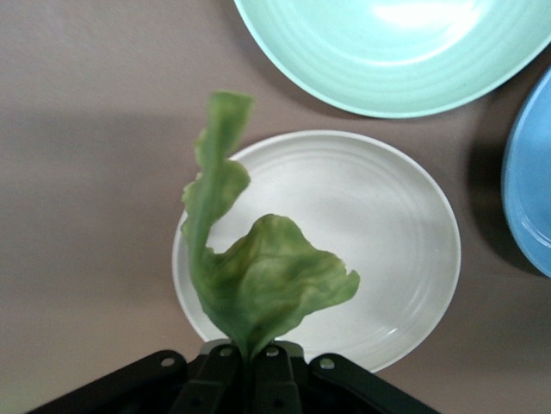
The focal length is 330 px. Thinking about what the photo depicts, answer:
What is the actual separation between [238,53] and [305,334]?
0.687ft

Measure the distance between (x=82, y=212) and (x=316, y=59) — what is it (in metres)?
0.193

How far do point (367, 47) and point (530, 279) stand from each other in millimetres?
213

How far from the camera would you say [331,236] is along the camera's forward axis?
238 millimetres

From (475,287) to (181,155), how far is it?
0.241 metres

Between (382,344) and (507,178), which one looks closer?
(507,178)

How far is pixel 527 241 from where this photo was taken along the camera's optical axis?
0.721ft

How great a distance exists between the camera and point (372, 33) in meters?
0.194

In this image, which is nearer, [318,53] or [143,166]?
[318,53]

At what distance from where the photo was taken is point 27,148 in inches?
8.90

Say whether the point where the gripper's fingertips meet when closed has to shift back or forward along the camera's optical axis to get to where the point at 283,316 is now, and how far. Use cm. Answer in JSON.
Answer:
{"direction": "back", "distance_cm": 4.6}

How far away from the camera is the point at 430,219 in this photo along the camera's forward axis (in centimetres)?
22.1

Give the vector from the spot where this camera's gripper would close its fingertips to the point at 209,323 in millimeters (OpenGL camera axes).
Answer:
(-41, -22, -85)

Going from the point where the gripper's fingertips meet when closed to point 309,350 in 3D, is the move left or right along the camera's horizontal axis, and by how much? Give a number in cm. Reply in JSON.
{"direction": "right", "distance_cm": 3.6}

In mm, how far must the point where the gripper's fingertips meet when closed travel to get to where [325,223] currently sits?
99

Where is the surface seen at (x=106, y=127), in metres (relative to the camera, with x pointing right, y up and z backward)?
(-0.114, 0.055, -0.220)

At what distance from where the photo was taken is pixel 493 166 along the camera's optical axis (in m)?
0.225

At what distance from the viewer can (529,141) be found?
0.680 feet

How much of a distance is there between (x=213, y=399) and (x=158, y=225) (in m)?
0.174

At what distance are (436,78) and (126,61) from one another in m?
0.189

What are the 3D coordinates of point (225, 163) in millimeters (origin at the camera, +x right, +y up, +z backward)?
(-19, 17, -122)

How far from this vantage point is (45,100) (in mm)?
215

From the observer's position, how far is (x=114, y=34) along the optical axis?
7.93 inches

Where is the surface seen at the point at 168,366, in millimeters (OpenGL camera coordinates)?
(-37, -52, -111)

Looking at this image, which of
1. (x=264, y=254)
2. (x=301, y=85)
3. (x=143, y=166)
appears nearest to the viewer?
(x=264, y=254)

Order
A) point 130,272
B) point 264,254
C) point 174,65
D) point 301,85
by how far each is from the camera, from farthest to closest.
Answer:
1. point 130,272
2. point 174,65
3. point 301,85
4. point 264,254

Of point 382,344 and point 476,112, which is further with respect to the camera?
point 382,344
